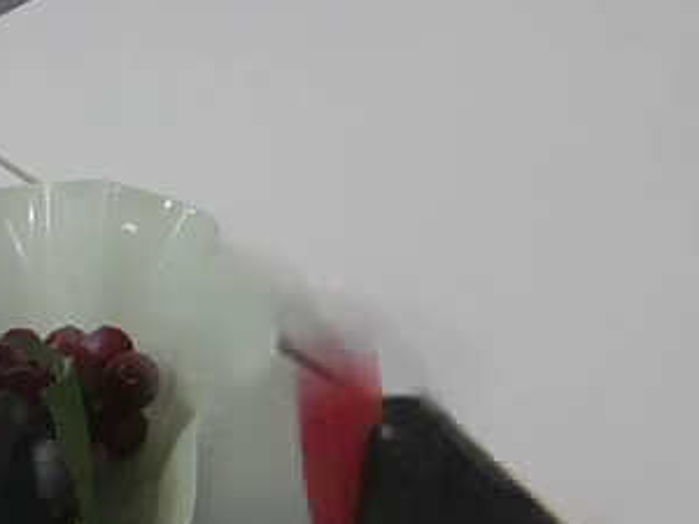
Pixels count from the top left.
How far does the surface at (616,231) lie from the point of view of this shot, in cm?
41.7 cm, roughly.
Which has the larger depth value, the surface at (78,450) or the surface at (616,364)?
Looks like the surface at (616,364).
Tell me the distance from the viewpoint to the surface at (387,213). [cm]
That's 45.4 cm.
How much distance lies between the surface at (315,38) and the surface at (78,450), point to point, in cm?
Roughly 33.7 cm.
